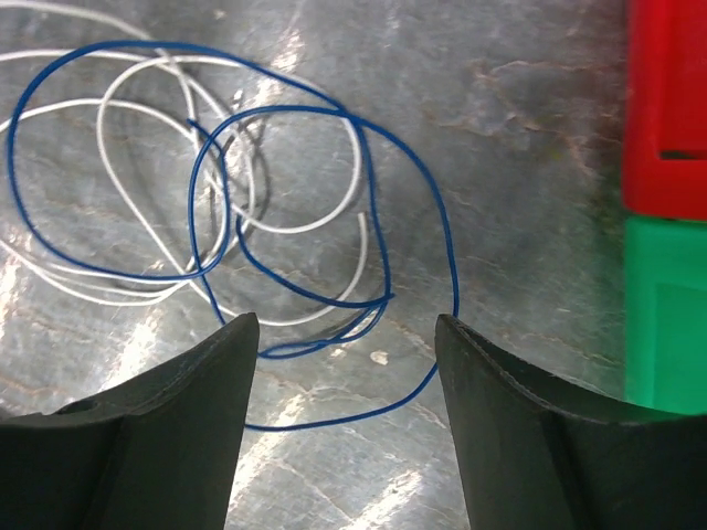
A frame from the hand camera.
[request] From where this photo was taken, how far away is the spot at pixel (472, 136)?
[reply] ~0.142 m
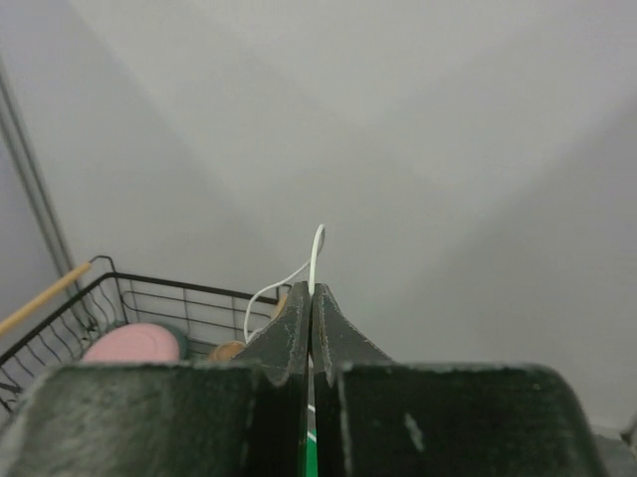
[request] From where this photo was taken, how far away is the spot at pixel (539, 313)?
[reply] ~0.653 m
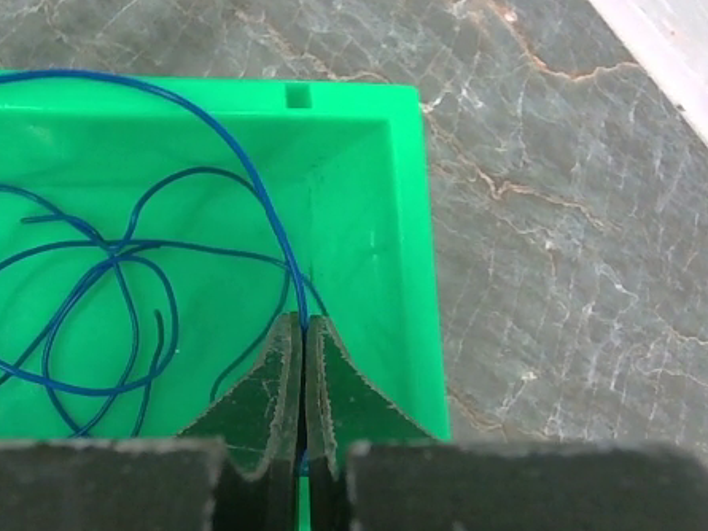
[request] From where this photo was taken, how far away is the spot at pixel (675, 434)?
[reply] ~0.302 m
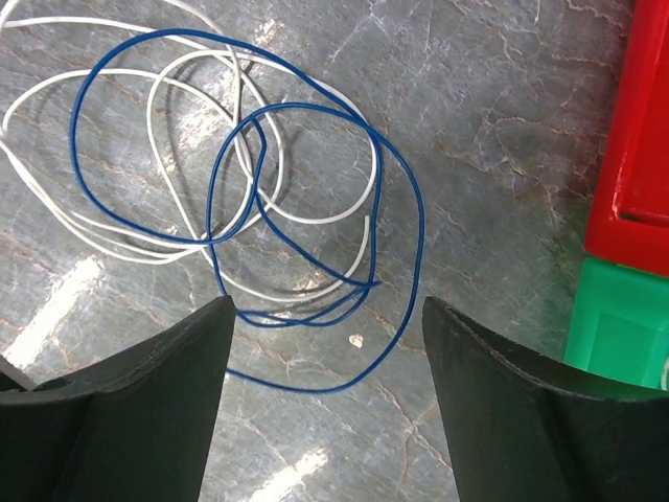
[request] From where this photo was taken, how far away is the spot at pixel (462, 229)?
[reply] ~0.170 m
